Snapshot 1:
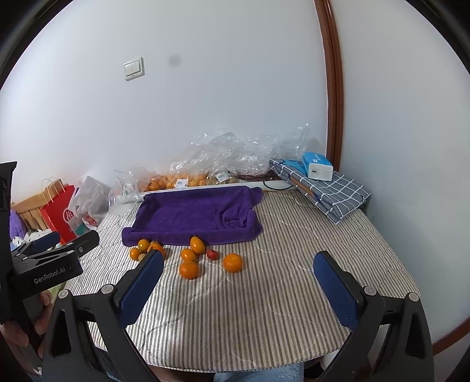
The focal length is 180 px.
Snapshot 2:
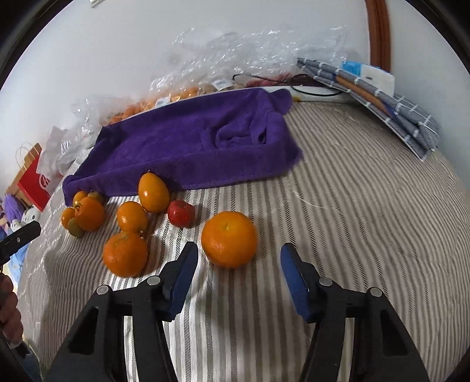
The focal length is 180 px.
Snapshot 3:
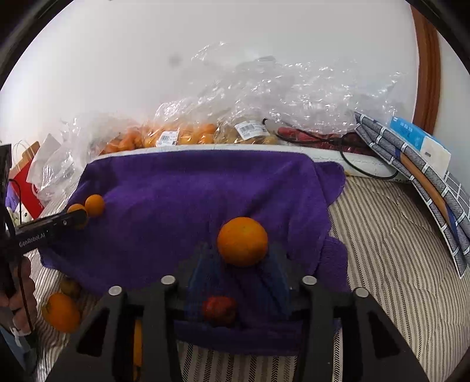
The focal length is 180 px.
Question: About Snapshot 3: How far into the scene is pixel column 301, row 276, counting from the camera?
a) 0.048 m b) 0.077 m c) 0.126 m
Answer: b

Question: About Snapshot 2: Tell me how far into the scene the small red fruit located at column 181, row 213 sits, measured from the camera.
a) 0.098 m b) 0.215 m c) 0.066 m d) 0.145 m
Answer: d

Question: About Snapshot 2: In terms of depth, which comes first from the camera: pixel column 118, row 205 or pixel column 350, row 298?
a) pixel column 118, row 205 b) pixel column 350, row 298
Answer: b

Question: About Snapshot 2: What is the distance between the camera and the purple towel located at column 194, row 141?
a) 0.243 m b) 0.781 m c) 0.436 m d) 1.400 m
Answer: a

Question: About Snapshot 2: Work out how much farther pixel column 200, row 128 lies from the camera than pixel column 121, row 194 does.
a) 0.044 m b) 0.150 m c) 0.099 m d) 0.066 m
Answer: d

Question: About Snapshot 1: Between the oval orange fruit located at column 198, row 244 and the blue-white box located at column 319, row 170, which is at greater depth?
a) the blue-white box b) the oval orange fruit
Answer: a

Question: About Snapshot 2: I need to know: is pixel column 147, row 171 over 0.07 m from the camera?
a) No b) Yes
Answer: b

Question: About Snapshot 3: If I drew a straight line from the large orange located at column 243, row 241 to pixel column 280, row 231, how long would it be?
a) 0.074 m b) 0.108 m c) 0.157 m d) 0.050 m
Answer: d

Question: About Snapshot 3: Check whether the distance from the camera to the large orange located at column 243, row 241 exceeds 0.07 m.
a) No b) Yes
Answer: b

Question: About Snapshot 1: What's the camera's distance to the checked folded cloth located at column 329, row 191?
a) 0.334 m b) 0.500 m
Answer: b

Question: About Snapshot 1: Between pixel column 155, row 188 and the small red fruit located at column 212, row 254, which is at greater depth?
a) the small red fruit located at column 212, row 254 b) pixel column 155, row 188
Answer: b

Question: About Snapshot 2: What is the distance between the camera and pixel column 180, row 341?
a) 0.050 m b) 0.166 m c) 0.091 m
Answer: c

